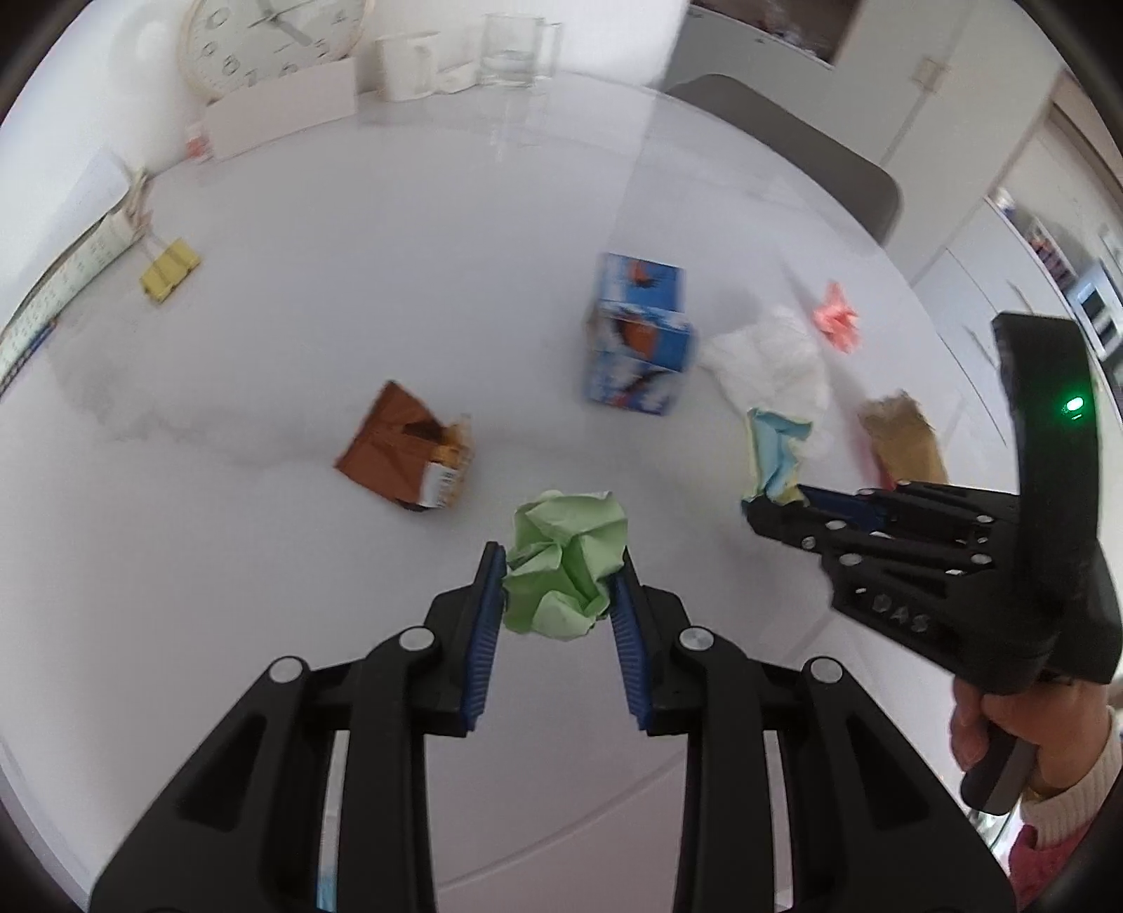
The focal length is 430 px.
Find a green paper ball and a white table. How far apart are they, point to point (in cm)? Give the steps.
Green paper ball: pixel (563, 566), depth ≈ 10.9 cm
White table: pixel (281, 394), depth ≈ 20.3 cm
Difference in the image plane ≈ 16.5 cm
Depth difference = 20.3 - 10.9 = 9.4 cm
Total distance = √(difference in the image plane² + depth difference²) = √(16.5² + 9.4²) = 19.0 cm
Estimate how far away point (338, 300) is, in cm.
23.5
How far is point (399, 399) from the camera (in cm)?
19.5
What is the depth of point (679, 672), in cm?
7.2
